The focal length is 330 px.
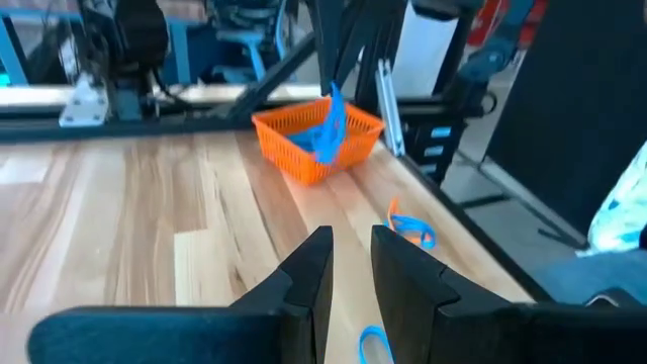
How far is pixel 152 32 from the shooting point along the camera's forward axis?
0.398 metres

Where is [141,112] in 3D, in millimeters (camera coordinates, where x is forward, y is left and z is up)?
(451, 256, 100)

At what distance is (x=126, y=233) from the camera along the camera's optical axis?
31.4 centimetres

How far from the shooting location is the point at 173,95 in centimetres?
49.7

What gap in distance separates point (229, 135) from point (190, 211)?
0.564ft

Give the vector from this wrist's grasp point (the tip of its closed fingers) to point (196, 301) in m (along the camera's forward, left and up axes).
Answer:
(0.156, 0.115, -0.076)

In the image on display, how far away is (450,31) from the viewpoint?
230.0 centimetres

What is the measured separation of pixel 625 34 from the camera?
4.642 feet

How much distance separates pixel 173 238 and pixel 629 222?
1995mm

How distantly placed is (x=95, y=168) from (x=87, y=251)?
0.454 feet

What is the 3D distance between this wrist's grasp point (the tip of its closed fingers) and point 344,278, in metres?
0.207

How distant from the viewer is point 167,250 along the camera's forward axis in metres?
0.305

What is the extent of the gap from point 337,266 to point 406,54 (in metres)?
2.897

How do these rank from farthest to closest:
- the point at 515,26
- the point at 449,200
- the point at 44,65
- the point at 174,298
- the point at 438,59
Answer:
the point at 438,59 > the point at 44,65 > the point at 515,26 > the point at 449,200 > the point at 174,298

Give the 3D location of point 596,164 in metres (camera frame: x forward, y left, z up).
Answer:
(1.597, -1.338, 0.101)

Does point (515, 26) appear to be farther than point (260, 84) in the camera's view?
Yes

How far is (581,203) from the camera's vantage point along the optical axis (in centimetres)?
169.5

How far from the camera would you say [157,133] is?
46.0 cm

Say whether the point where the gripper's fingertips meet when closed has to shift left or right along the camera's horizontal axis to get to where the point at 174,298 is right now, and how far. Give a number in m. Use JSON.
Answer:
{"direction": "left", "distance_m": 0.134}

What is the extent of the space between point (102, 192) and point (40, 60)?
1.602 m

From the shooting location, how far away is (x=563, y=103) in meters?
1.696

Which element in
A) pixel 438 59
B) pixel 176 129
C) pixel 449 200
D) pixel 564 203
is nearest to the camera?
pixel 449 200

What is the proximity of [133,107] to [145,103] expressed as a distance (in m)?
0.016

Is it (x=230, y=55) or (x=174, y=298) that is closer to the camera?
(x=174, y=298)

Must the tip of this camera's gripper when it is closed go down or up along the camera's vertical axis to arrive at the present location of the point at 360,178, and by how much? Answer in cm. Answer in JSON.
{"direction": "up", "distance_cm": 2.8}

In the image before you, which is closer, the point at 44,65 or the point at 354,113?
the point at 354,113

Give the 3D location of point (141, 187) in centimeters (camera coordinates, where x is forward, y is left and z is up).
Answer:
(36.9, 20.9, -0.3)
